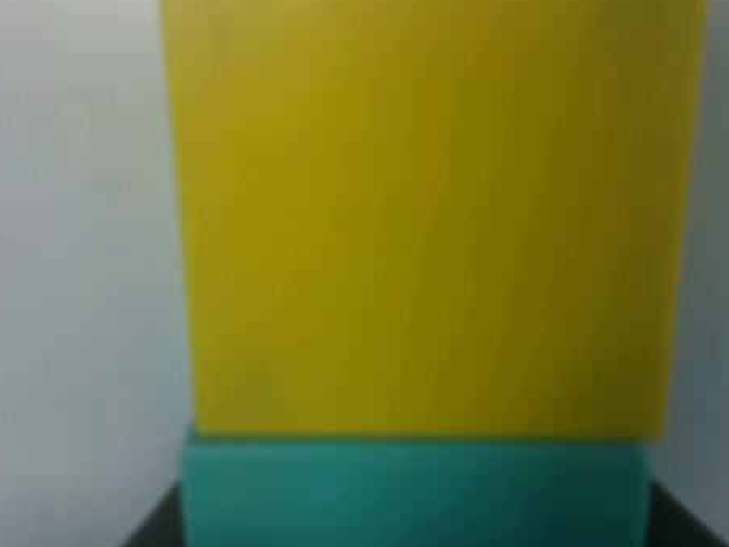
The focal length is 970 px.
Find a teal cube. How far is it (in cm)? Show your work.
Location: (418, 539)
Edge pixels: (186, 540), (643, 540)
Size in pixels = 643 - 186 = 457 px
Actual size ≈ 4.2 cm
Depth = focal length · actual size / size in pixels = 970 · 4.2 / 457 = 8.9 cm
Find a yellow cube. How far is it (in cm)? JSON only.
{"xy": [432, 186], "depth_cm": 8.0}
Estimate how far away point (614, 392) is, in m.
0.087
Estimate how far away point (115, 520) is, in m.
0.130
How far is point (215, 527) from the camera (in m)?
0.089
